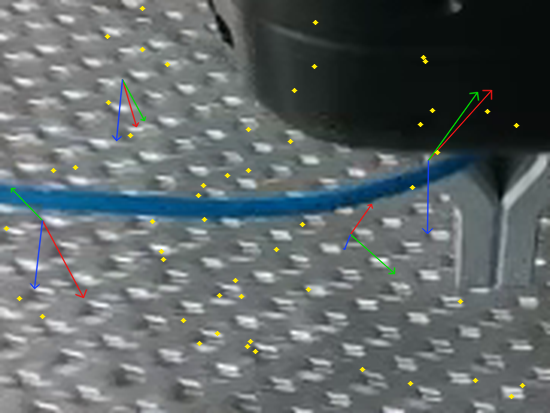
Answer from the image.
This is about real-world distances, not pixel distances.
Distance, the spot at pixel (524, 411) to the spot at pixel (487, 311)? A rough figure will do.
Roughly 4 cm
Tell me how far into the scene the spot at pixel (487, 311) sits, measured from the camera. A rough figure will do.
Roughly 34 cm
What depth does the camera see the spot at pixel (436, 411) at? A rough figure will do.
Roughly 32 cm
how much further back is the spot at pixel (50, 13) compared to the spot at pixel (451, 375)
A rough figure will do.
Roughly 10 cm
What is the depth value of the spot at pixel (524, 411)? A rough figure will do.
Roughly 32 cm
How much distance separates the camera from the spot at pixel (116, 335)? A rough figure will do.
Roughly 33 cm
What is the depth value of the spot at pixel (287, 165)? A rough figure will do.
Roughly 38 cm
